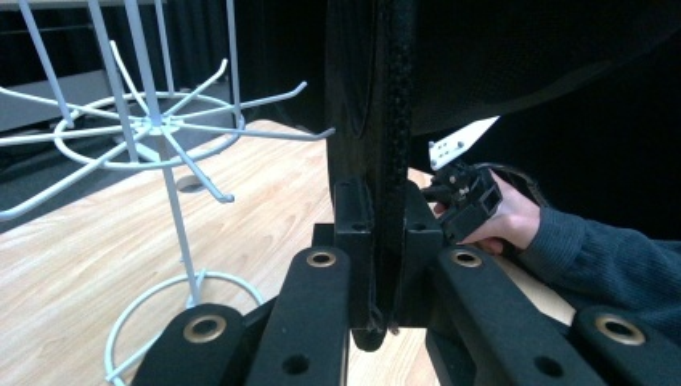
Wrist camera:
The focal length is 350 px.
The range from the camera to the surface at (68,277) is 36 cm.
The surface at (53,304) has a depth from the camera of 33 cm.
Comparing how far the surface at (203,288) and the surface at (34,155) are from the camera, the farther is the surface at (34,155).
